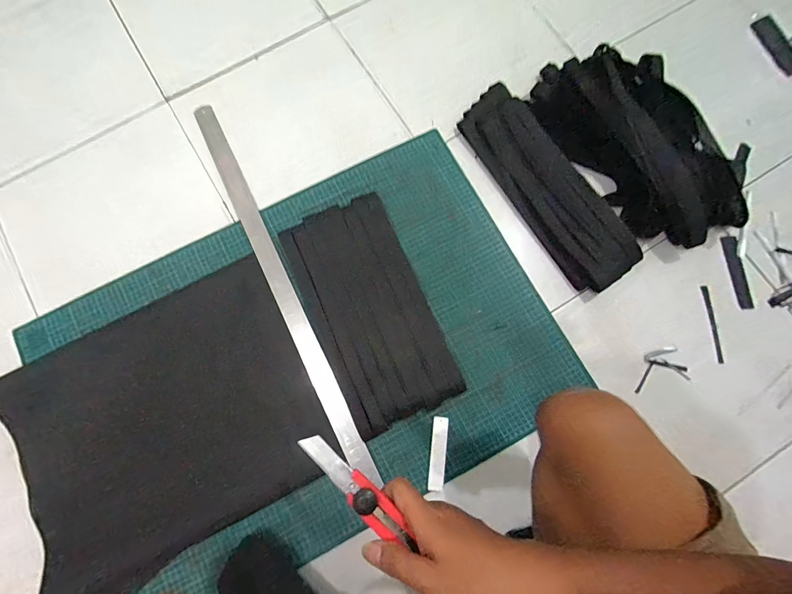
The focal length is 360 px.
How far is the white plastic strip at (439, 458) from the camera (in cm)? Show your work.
Edge pixels: (441, 416), (435, 492)
True size ~ 12.9 cm
Size in pixels = sqrt((441 - 435)**2 + (492 - 416)**2) = 76 px
Distance from the camera = focal length * true size / size in pixels = 360 * 12.9 / 76 = 61.1 cm
